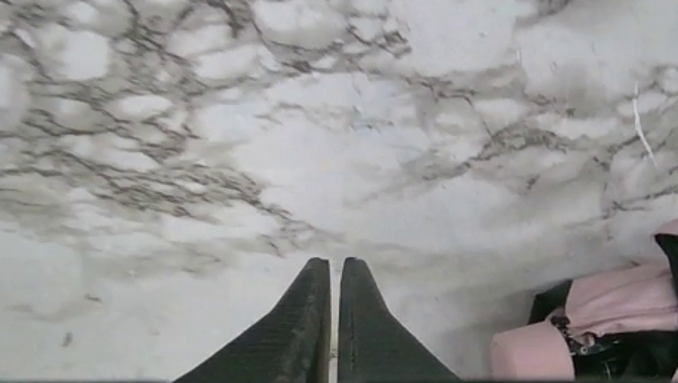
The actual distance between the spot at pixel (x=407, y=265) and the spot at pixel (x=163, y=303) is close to 10.4 centimetres.
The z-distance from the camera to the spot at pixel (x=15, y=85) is 26.8 centimetres.
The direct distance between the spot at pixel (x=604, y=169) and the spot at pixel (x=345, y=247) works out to 12.2 centimetres.
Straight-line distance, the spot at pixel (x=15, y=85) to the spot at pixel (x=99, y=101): 3.4 centimetres.
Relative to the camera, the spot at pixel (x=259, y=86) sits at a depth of 27.4 centimetres.
